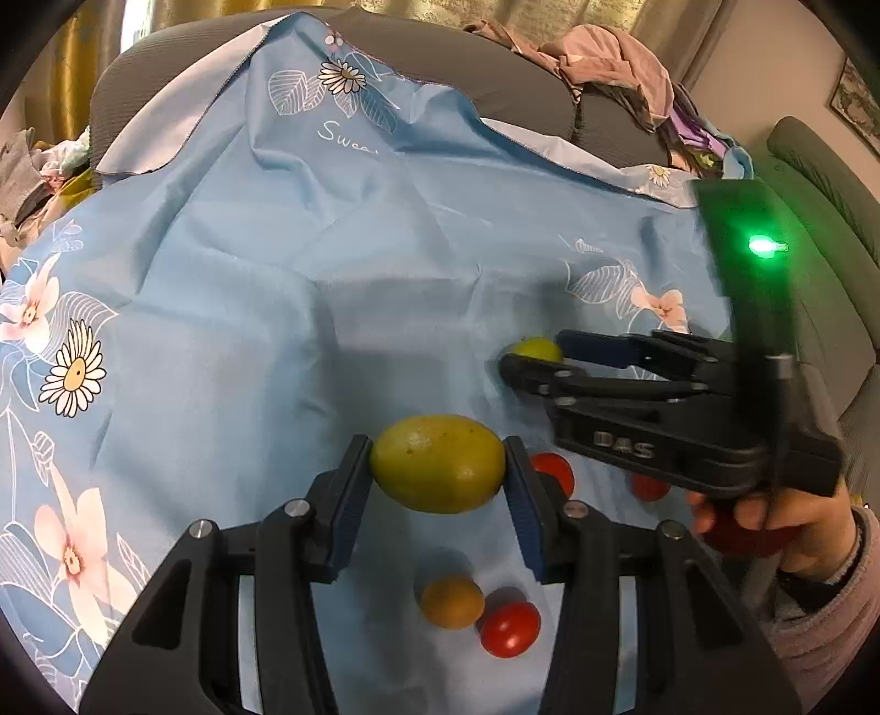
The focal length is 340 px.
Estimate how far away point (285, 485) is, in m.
0.122
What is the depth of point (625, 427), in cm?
9.7
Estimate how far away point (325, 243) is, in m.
0.201
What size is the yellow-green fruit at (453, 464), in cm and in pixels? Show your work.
True span ≈ 4.3 cm
Edge pixels: (370, 464), (504, 464)
Apparent span = 504 - 370 = 134 px
